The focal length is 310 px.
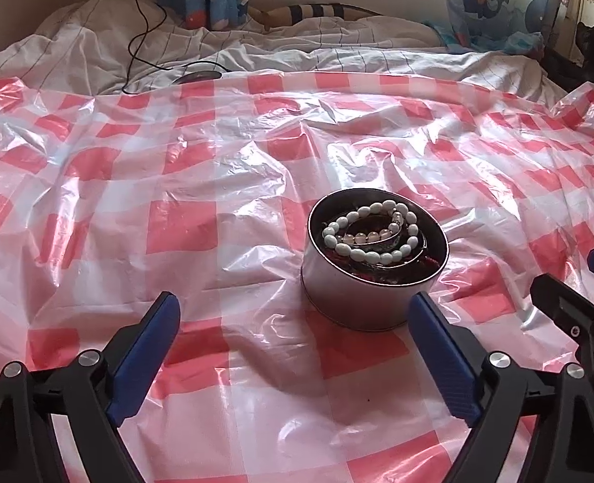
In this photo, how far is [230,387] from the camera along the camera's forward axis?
0.527 ft

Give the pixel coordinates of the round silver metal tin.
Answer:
[373, 281]

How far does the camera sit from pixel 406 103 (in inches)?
17.17

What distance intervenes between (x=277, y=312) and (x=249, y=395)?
57mm

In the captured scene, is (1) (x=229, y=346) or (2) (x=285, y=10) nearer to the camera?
(1) (x=229, y=346)

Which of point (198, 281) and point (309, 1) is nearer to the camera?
point (198, 281)

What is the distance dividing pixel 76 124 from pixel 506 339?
560 mm

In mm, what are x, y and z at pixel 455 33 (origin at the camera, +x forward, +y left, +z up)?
(743, -535, 671)

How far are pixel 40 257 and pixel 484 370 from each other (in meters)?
0.29

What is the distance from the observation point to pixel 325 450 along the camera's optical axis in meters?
0.14

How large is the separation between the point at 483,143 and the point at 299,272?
38.6 centimetres

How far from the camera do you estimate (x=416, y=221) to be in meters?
0.22

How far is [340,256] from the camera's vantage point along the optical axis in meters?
0.20

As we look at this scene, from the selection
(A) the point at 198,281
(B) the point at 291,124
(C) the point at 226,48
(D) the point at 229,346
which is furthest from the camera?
(C) the point at 226,48

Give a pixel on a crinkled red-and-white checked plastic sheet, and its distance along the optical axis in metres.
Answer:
(195, 195), 0.252 metres

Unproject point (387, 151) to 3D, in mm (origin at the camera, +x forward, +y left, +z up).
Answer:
(347, -110, 107)

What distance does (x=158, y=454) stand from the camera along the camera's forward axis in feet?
0.41

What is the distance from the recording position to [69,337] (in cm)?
16.7

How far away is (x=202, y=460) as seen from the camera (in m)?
0.12
